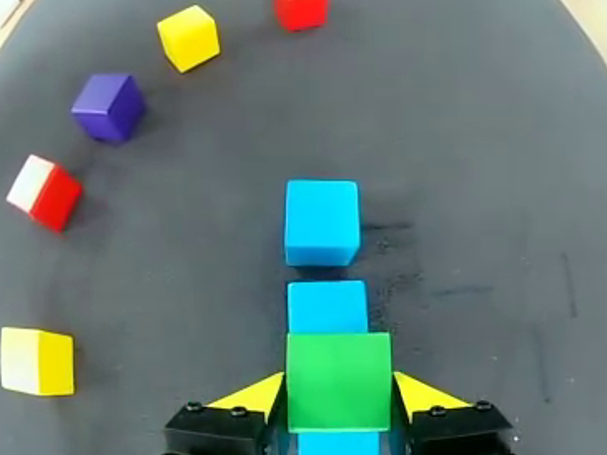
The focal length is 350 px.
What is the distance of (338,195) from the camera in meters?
0.146

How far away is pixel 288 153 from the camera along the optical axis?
188mm

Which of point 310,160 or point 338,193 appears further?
point 310,160

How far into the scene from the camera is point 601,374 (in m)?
0.142

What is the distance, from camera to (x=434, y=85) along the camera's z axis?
211mm

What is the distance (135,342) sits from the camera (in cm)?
15.1

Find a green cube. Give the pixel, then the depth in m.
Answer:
[338, 379], 0.088 m

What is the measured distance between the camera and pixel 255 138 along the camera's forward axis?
19.1cm

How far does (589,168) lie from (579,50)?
17.8 centimetres

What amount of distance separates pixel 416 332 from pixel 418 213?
6.2 centimetres

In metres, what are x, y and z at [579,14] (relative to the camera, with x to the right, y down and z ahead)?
(2.004, -1.719, 1.677)

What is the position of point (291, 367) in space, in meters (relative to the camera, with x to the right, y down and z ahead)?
(-0.004, 0.038, 0.089)

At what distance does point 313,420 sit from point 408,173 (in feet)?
0.463

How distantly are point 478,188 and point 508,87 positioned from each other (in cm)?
10.5

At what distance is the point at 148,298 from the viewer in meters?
0.159

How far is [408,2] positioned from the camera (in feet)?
0.817

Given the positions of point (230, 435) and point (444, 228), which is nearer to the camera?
point (230, 435)

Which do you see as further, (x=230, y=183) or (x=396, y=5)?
(x=396, y=5)
